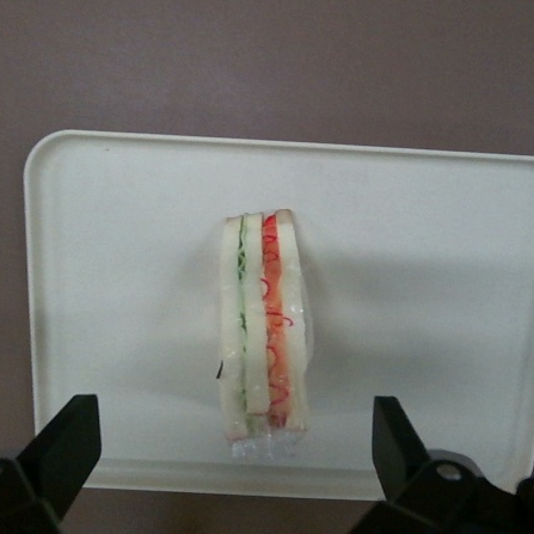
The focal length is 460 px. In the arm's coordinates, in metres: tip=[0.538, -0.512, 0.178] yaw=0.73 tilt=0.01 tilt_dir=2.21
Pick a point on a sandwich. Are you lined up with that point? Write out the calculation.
Sandwich: at (265, 325)
Going straight down, the gripper lands at: (252, 312)
Error right in the picture ≈ 0.007 m
Error up in the picture ≈ -0.007 m
Picture right, in the arm's axes = (cos(yaw), sin(yaw)) = (cos(0.73), sin(0.73)) = (0.745, 0.667)
Picture up, in the arm's axes = (-sin(yaw), cos(yaw)) = (-0.667, 0.745)
Move = error right × picture right + error up × picture up = 0.007 × (0.745, 0.667) + (-0.007) × (-0.667, 0.745) = (0.010, -0.001) m
Target = tip + move = (0.538, -0.512) + (0.010, -0.001) = (0.548, -0.513) m
Distance to move = √(0.010² + (-0.001)²) = 0.010 m
Lined up (within 0.02 m)? 0.010 < 0.02, so yes
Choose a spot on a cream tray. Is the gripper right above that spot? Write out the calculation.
Cream tray: at (117, 270)
Going straight down, the gripper lands at: (252, 312)
Error right in the picture ≈ -0.100 m
Error up in the picture ≈ 0.016 m
Picture right, in the arm's axes = (cos(yaw), sin(yaw)) = (cos(0.73), sin(0.73)) = (0.745, 0.667)
Picture up, in the arm's axes = (-sin(yaw), cos(yaw)) = (-0.667, 0.745)
Move = error right × picture right + error up × picture up = -0.100 × (0.745, 0.667) + 0.016 × (-0.667, 0.745) = (-0.085, -0.055) m
Target = tip + move = (0.538, -0.512) + (-0.085, -0.055) = (0.453, -0.567) m
Distance to move = √((-0.085)² + (-0.055)²) = 0.101 m
Lined up (within 0.02 m)? 0.101 ≥ 0.02, so no
